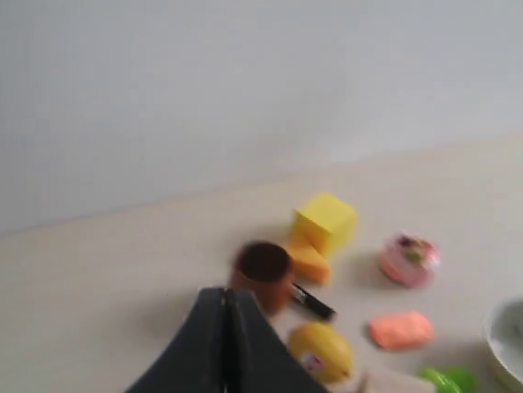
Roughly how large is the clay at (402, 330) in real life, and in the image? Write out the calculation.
True size ≈ 7.7 cm
Edges: (368, 336), (432, 326)
Size in the image = √((432 - 368)² + (336 - 326)²) = 65 px
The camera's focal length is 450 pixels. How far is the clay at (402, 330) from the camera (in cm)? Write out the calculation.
Distance from the camera = focal length × true size / size in the image = 450 × 7.7 / 65 = 53.3 cm
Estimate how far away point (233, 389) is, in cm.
9.0
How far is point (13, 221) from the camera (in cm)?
61.6
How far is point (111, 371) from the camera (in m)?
0.483
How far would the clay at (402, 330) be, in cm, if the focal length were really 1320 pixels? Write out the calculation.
Distance from the camera = focal length × true size / size in the image = 1320 × 7.7 / 65 = 156.4 cm
